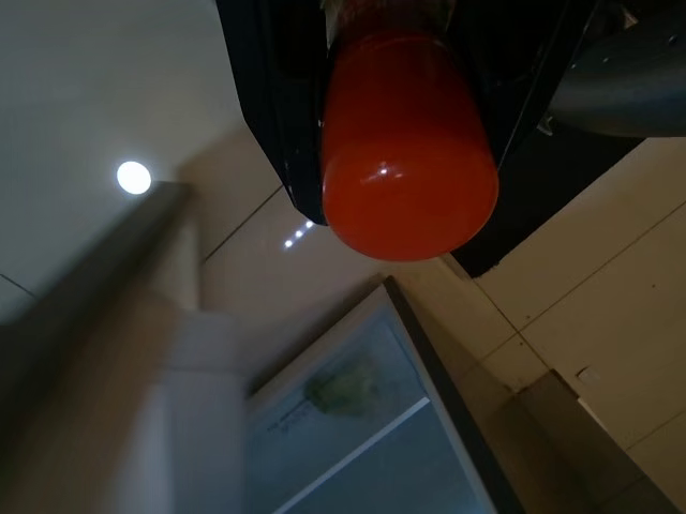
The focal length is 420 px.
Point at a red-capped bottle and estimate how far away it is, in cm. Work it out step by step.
Location: (407, 160)
Edge pixels: (322, 130), (485, 130)
Size in pixels = 485 - 322 = 163 px
True size ~ 2.4 cm
Distance from the camera = focal length * true size / size in pixels = 420 * 2.4 / 163 = 6.2 cm
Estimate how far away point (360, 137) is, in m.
0.06
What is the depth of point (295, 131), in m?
0.07
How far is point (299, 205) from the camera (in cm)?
8.5
